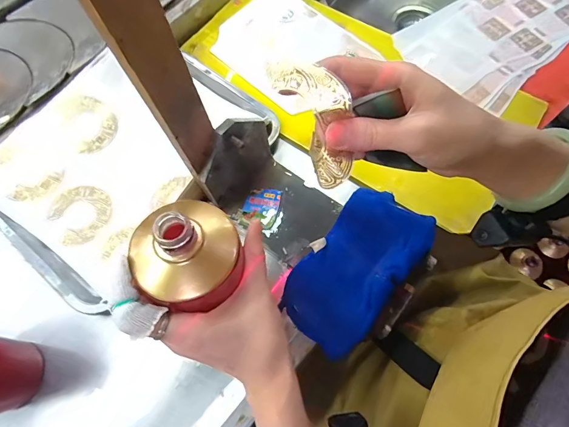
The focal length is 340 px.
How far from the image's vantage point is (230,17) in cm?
57.3

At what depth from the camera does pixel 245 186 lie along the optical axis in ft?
1.414

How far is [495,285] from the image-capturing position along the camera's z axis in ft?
1.473

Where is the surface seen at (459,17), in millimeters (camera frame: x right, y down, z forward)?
(273, -306, 534)

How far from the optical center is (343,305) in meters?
0.341

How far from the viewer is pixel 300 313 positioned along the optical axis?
377mm

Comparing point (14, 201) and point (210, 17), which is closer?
point (14, 201)

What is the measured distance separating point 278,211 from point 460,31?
0.399 metres

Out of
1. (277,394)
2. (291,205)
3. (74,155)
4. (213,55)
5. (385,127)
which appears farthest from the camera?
(213,55)

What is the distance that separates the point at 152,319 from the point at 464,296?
0.397 metres

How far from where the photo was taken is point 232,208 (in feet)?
1.406

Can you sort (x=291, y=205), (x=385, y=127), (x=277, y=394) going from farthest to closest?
(x=291, y=205)
(x=277, y=394)
(x=385, y=127)

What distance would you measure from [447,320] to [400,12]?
618mm

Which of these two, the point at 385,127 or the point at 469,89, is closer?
the point at 385,127

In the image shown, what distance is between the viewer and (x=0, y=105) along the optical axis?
0.502 metres

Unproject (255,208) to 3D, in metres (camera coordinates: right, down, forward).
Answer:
(-0.037, -0.006, 0.431)

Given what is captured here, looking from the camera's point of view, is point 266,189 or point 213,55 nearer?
point 266,189

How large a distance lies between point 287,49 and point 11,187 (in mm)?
435

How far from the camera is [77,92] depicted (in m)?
0.483

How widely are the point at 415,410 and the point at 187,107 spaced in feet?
1.236

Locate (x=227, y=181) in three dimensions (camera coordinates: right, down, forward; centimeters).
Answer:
(-6.5, -3.7, 39.5)

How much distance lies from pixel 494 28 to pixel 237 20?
1.331ft

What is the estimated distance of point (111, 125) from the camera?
0.494 metres
